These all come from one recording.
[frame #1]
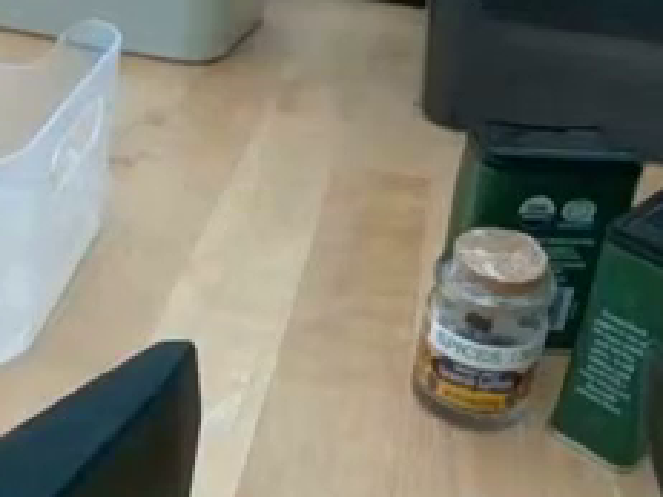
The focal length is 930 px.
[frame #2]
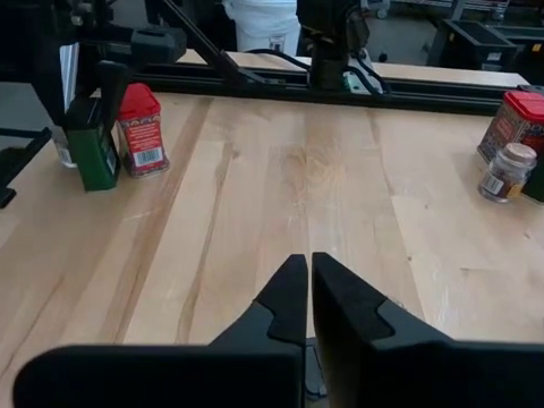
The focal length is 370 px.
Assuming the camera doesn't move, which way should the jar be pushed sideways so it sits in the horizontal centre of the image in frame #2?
Left
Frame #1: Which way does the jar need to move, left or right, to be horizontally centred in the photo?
Left
